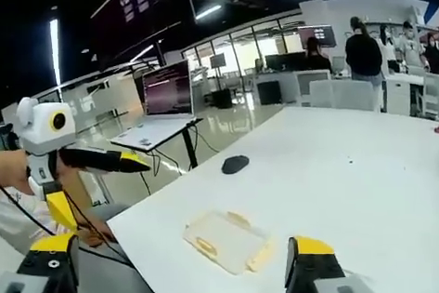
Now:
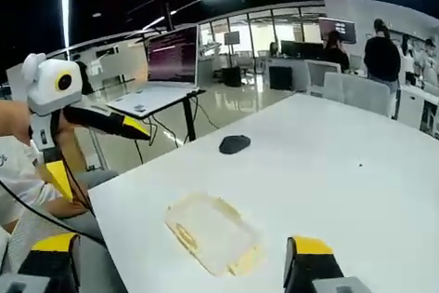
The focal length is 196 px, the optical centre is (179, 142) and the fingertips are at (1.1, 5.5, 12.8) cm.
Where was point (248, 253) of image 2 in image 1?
[261, 252]
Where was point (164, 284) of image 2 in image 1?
[193, 288]
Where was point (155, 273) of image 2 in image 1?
[183, 282]
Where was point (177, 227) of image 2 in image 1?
[197, 240]
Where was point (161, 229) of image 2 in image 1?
[181, 244]
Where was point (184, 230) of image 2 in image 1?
[203, 241]
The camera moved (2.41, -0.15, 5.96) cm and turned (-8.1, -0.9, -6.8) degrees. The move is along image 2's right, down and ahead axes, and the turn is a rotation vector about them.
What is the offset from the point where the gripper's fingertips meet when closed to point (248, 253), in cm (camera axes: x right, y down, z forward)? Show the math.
Same point in image 1: (261, 252)
Lens distortion: too large to triangulate
Depth by eye ≈ 26.7 cm
Right of the camera ≈ 11.1 cm
Down from the camera ≈ 17.9 cm
Offset = (right, down, depth) − fingertips = (11.1, 17.9, 26.7) − (1.1, 5.5, 12.8) = (10.0, 12.4, 13.9) cm
Is that point where the fingertips would close? no
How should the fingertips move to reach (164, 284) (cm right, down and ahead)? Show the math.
Same point in image 1: (193, 288)
Lens distortion: too large to triangulate
Depth by eye ≈ 24.3 cm
Right of the camera ≈ -2.2 cm
Down from the camera ≈ 21.7 cm
Offset = (right, down, depth) − fingertips = (-2.2, 21.7, 24.3) − (1.1, 5.5, 12.8) = (-3.3, 16.2, 11.5) cm
Is that point where the fingertips would close? no
